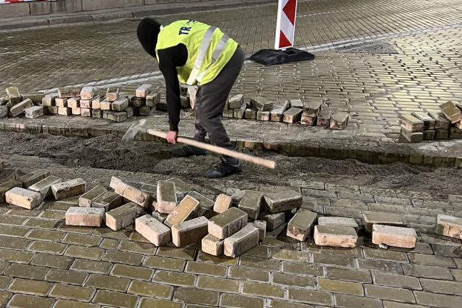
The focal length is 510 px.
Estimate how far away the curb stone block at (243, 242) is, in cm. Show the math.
Edges: (223, 254), (259, 230)
Physical span ≈ 29.0 cm
Apparent span = √((259 - 223)² + (254 - 230)²) = 43 px
Depth = focal length × physical span / apparent span = 510 × 29.0 / 43 = 344.0 cm
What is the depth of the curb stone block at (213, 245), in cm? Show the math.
Edges: (201, 245), (223, 245)
Physical span ≈ 15.1 cm
Apparent span = 223 - 201 = 22 px
Depth = focal length × physical span / apparent span = 510 × 15.1 / 22 = 350.0 cm
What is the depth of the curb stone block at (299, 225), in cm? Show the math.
Edges: (307, 209), (294, 239)
Physical span ≈ 23.0 cm
Apparent span = √((307 - 294)² + (239 - 209)²) = 33 px
Depth = focal length × physical span / apparent span = 510 × 23.0 / 33 = 355.5 cm
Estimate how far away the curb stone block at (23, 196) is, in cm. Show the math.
Edges: (5, 193), (41, 203)
Physical span ≈ 30.9 cm
Apparent span = √((41 - 5)² + (203 - 193)²) = 37 px
Depth = focal length × physical span / apparent span = 510 × 30.9 / 37 = 425.9 cm
